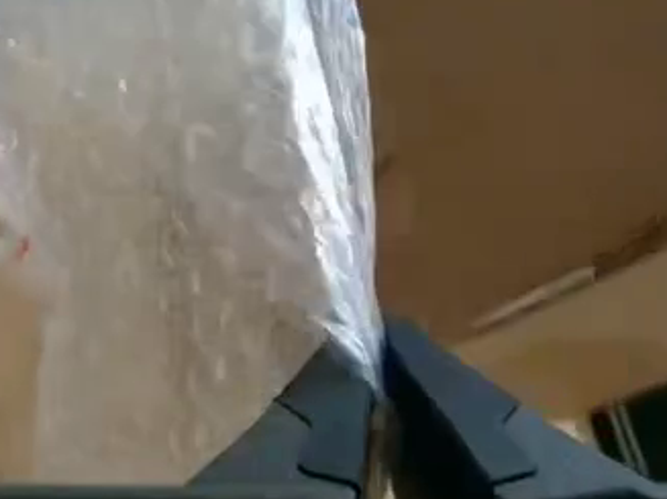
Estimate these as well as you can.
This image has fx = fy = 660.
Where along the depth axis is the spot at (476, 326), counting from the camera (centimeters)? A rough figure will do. 29 cm
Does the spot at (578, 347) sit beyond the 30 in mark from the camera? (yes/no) No
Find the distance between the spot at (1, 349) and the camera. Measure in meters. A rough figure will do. 0.29 m
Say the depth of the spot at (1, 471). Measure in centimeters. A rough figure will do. 27 cm
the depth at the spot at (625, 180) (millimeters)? 241 mm
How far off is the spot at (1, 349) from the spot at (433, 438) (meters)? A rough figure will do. 0.27 m
